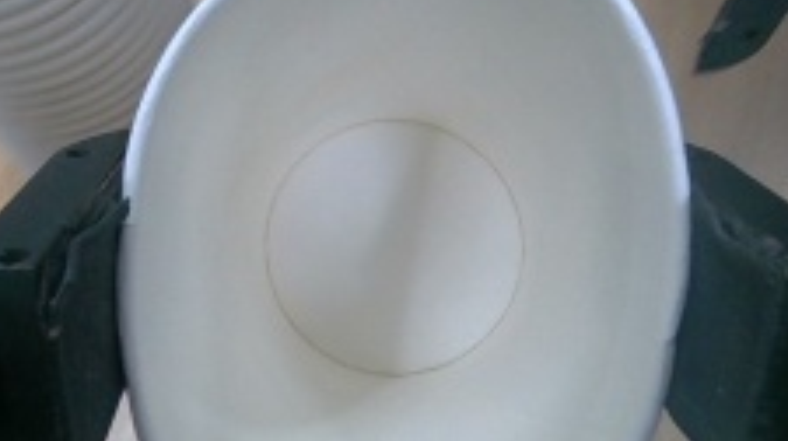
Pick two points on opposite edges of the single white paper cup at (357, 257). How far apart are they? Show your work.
Real span ≈ 6.5 cm
Opposite edges: (124, 257), (684, 257)
Span in the image = 684 - 124 = 560 px
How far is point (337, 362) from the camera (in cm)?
11.8
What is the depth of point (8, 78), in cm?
16.9
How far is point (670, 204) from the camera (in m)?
0.088
